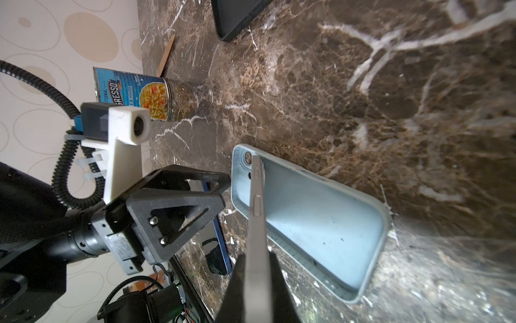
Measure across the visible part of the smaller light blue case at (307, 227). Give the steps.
Physical size ~ 15.2 cm
Endpoints: (231, 196), (378, 257)
Apparent size = sqrt((378 - 231)**2 + (257 - 196)**2) = 159 px
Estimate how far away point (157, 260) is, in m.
0.170
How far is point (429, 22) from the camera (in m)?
0.087
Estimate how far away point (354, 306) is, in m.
0.130
